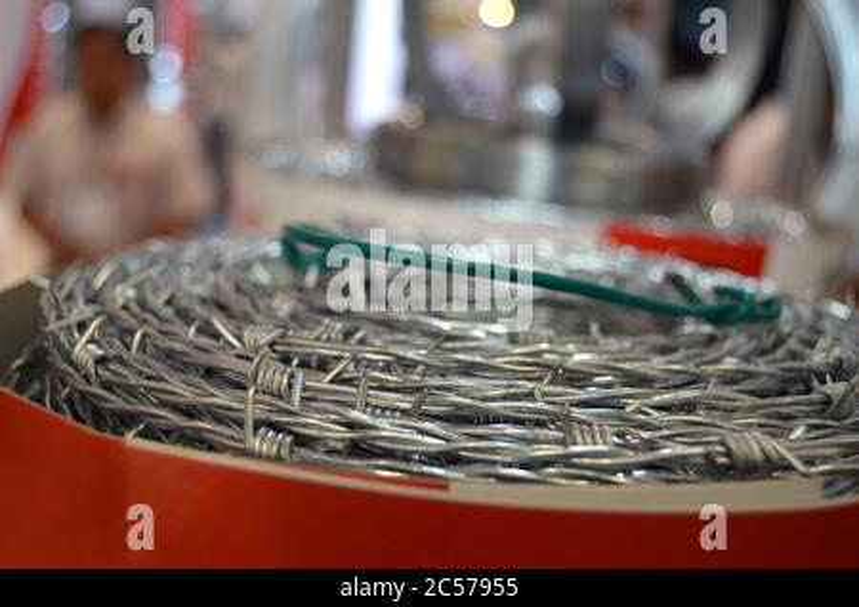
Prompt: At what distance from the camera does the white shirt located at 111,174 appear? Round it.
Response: 390 centimeters.

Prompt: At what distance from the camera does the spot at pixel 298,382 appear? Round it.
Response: 152 centimeters.

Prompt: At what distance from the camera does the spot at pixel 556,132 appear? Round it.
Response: 312 centimeters.

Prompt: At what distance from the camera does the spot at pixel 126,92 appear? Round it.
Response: 398 centimeters.

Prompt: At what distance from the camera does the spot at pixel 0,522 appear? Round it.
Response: 151 centimeters.

